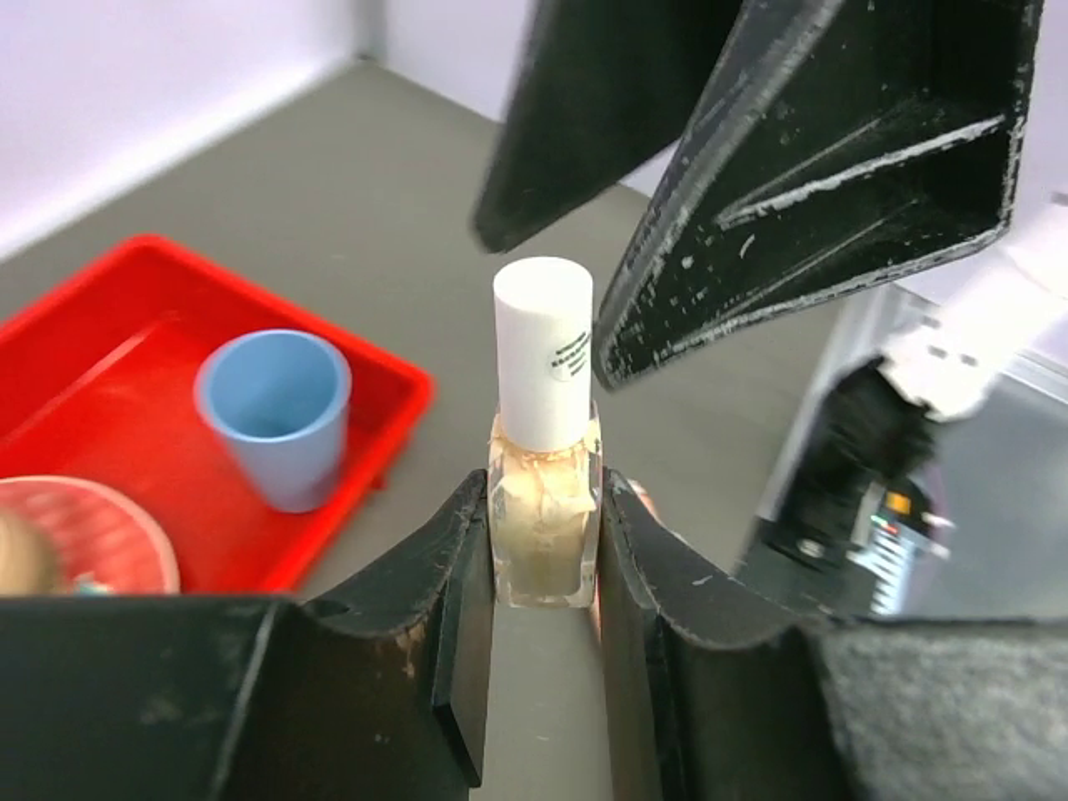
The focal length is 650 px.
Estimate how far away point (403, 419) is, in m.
0.473
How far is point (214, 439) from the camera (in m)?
0.523
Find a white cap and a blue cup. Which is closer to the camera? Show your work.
White cap: pixel (543, 292), depth ~ 9.9 cm
Blue cup: pixel (272, 387), depth ~ 46.6 cm
Depths: 9.9 < 46.6
Answer: white cap
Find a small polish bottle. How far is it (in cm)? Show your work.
Position in the image: (546, 426)
Opposite edges: (493, 430), (600, 434)
Apparent size = sqrt((600 - 493)**2 + (434 - 430)**2) = 107 px
Real size ~ 2.0 cm
Depth = focal length * real size / apparent size = 650 * 2.0 / 107 = 12.1 cm
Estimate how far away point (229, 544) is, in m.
0.477
